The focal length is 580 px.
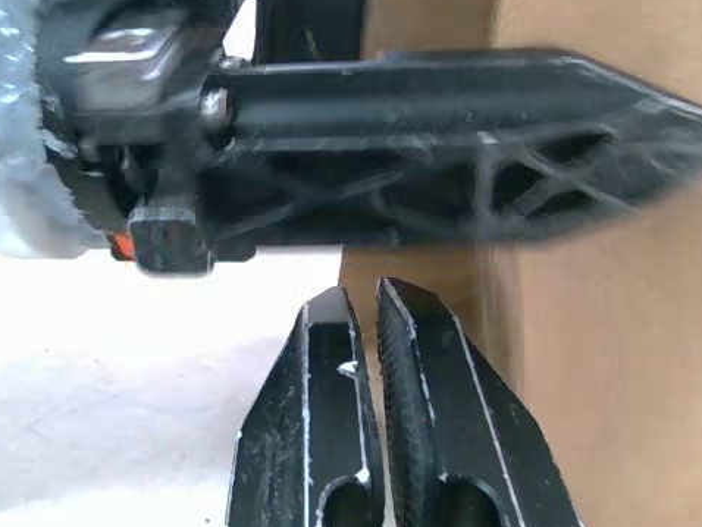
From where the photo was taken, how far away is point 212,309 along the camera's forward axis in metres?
0.214

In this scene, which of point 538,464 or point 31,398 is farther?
point 31,398

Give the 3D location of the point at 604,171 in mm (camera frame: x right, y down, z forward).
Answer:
(35, -13, 83)

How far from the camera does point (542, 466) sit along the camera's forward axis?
0.064m

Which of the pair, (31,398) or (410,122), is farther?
(31,398)

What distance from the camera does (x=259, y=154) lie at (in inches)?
2.91

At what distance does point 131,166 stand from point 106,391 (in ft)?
0.445

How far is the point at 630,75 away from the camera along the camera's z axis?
82 mm

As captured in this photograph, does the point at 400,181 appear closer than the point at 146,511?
Yes

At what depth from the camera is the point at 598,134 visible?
80mm

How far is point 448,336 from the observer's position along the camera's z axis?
0.075 m

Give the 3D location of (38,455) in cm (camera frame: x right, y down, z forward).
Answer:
(-9.5, 5.9, 17.1)

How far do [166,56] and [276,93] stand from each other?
15 millimetres

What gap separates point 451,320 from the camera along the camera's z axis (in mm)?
75

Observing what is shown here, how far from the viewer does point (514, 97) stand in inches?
3.01

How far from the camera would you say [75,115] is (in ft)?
0.228

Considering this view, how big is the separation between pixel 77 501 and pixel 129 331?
0.064m

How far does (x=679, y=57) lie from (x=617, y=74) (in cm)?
1.3

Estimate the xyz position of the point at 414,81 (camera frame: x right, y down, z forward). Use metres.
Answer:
(0.008, -0.023, 0.075)

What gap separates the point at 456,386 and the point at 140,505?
0.125m

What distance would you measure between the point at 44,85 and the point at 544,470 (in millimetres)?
73
